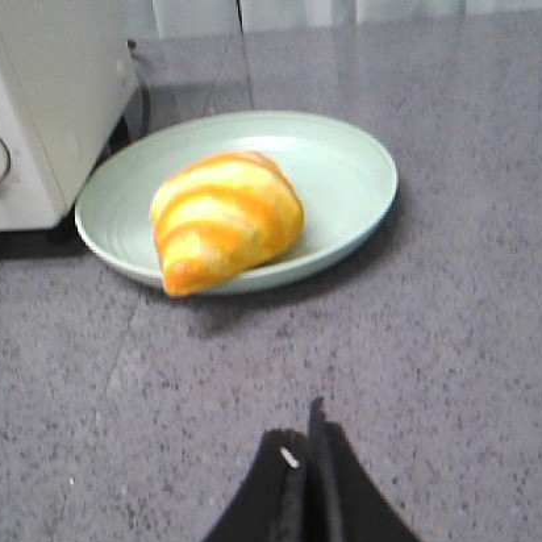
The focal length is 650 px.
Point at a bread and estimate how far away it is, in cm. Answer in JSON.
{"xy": [226, 213], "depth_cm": 31.5}
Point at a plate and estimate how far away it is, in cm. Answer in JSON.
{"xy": [341, 171], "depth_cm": 43.0}
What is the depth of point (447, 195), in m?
0.414
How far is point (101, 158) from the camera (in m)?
0.494
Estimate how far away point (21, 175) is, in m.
0.354
